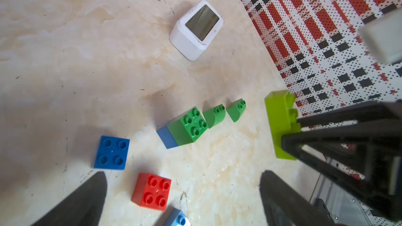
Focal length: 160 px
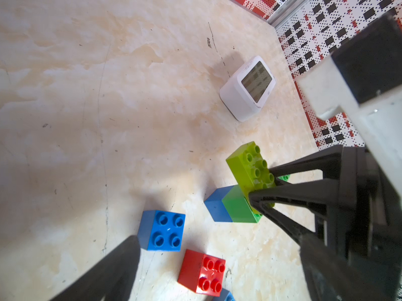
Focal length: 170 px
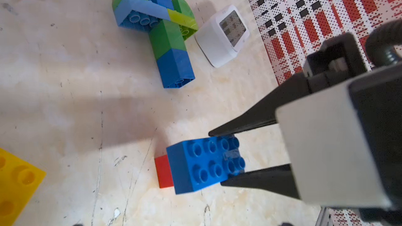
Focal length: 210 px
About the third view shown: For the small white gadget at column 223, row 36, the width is 0.075 m.
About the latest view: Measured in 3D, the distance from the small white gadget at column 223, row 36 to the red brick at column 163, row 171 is 0.240 m.
